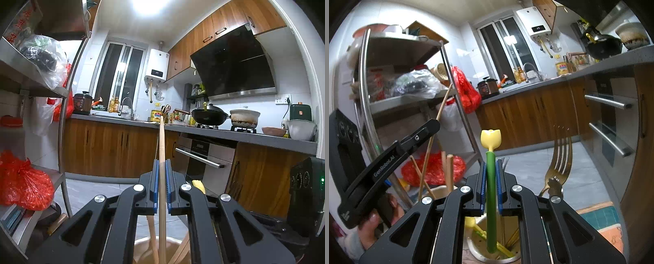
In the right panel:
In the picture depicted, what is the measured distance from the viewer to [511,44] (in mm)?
1713

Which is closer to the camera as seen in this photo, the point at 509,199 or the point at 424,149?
the point at 509,199

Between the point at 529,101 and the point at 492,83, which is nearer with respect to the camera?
the point at 529,101

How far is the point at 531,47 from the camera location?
158.6 centimetres

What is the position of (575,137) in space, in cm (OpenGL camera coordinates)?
(99.6, -4.6, -125.6)

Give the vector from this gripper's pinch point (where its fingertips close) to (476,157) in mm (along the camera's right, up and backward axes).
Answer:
(-99, -112, -651)

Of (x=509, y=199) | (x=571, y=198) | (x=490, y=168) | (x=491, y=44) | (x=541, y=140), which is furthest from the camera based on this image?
(x=491, y=44)

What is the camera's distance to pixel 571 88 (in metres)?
1.066

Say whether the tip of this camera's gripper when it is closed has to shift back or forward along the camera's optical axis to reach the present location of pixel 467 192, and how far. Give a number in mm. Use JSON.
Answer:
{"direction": "back", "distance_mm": 54}

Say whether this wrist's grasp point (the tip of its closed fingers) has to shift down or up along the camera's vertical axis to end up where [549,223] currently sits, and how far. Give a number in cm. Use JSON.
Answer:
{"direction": "down", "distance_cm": 1.8}

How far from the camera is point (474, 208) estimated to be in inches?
2.59

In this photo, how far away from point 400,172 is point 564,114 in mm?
1592

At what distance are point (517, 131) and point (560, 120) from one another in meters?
0.540

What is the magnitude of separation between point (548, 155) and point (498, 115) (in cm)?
75.7

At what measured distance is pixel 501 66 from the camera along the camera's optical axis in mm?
1913

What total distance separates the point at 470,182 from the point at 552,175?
73 mm

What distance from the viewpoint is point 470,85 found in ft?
4.340

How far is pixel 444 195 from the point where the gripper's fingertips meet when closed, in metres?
0.100

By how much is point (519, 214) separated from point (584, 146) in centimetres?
142.4

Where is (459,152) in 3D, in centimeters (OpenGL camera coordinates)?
(-31.0, -17.5, -118.5)

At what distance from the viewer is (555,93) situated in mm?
1186

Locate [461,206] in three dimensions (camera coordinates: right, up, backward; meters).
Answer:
(-0.018, -0.044, -0.065)

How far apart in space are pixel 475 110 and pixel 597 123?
1364 millimetres

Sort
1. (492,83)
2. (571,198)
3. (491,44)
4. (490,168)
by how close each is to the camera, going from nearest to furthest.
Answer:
(490,168) < (571,198) < (492,83) < (491,44)

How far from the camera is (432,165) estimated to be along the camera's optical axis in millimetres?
544

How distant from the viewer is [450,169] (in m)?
0.123

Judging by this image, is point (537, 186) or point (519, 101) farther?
point (519, 101)
